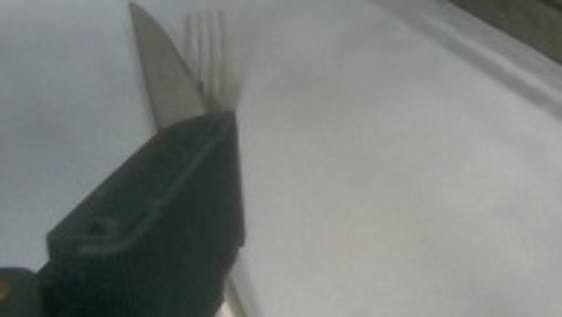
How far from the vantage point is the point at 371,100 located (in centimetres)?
27.2

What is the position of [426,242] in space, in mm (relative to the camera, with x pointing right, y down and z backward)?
(51, 30, -218)

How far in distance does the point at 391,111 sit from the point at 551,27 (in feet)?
0.249

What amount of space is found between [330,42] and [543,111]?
11.0 cm

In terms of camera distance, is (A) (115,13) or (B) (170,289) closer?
(B) (170,289)

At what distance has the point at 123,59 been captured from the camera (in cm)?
33.6

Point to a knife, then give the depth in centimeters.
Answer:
(170,88), 29.4 centimeters

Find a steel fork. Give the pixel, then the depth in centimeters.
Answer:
(214, 56), 31.9 centimeters

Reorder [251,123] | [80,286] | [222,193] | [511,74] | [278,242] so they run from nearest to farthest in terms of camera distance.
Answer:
[80,286]
[222,193]
[278,242]
[511,74]
[251,123]

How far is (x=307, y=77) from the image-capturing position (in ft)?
0.959

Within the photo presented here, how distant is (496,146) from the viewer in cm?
23.7

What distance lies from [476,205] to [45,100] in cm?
21.5

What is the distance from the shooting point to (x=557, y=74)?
0.252m

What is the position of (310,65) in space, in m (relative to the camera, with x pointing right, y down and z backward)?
(0.014, -0.044, -0.297)

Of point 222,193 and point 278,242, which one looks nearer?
point 222,193

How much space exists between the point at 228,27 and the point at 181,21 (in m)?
0.029

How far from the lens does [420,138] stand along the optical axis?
25.1 cm

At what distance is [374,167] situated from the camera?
246 mm

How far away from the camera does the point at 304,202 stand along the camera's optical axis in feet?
0.804
